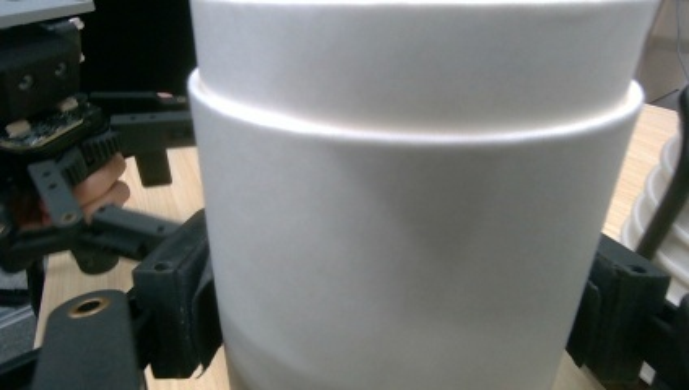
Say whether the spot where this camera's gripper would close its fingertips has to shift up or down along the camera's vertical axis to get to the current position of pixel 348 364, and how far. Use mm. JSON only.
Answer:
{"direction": "down", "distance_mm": 19}

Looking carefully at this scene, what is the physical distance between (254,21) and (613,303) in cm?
7.6

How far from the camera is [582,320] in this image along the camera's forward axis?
0.230ft

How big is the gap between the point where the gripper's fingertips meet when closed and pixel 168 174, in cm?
16.1

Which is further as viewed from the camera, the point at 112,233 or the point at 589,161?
the point at 112,233

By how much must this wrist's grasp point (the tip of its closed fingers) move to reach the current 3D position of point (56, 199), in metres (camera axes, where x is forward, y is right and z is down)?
(0.031, -0.126, -0.005)

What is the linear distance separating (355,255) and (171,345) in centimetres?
4.5

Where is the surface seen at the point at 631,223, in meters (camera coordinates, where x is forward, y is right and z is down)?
(0.162, 0.133, 0.013)

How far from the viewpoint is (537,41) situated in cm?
3.5

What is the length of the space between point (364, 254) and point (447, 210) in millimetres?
11

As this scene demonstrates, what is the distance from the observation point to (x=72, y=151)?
16.7 cm

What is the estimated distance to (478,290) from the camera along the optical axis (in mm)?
46

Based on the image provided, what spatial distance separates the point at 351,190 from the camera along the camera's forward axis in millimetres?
40

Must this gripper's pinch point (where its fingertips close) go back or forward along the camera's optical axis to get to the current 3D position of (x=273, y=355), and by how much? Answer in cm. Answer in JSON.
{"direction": "back", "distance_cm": 5.6}

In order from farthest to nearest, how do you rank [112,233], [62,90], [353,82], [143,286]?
[62,90] > [112,233] > [143,286] > [353,82]

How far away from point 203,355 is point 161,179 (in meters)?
0.179

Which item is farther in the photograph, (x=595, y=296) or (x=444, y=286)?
(x=595, y=296)

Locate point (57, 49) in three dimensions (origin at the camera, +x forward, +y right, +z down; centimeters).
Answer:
(15.9, -12.9, -6.6)

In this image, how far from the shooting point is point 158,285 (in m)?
0.063

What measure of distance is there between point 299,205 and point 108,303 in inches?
1.74

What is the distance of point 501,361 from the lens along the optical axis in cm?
5.3

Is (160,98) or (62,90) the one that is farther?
(160,98)

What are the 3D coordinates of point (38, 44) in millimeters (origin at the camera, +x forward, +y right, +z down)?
(154, -134, -66)

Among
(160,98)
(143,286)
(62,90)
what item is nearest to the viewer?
(143,286)

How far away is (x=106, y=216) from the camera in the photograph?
0.143 metres

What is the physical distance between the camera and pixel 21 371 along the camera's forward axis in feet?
0.185

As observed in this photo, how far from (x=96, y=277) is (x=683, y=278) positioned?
350mm
